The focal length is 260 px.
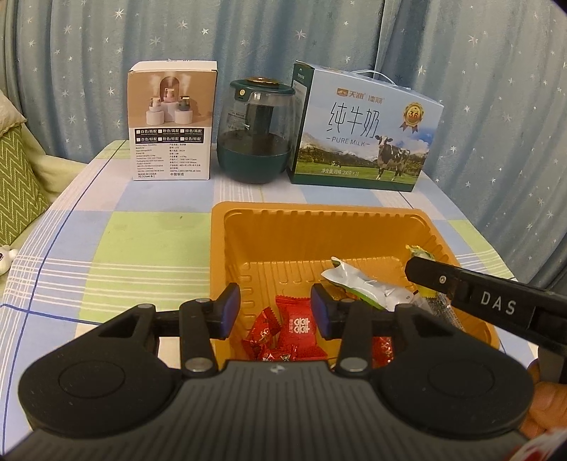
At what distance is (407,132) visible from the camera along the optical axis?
1.400 ft

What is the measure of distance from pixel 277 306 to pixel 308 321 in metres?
0.036

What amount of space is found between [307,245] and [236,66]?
0.539 meters

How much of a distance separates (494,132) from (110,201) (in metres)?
0.955

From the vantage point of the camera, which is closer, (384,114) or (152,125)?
(152,125)

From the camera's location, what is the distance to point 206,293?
261mm

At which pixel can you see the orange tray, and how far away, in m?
[321, 218], 0.286 m

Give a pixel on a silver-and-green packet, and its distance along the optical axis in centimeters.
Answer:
(361,285), 26.4 centimeters

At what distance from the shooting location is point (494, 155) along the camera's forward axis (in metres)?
0.590

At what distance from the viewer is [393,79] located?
1.918 ft

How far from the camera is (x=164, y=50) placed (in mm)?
578

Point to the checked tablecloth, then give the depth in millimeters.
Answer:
[135,241], 295 millimeters

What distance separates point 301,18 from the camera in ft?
1.764

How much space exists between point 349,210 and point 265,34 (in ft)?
1.771

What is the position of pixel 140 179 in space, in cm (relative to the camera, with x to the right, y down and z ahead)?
(-22.7, -7.5, 39.5)

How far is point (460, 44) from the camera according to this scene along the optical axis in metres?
0.443

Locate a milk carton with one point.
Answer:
(365, 131)

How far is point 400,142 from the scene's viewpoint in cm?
43.7

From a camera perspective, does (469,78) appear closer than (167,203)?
No

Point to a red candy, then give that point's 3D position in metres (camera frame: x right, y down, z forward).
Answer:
[300, 325], at (0.021, 0.088, 0.220)

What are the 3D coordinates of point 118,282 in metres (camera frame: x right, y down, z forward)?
(-0.172, 0.062, 0.247)

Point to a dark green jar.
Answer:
(256,131)

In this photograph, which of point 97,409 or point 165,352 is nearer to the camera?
point 97,409
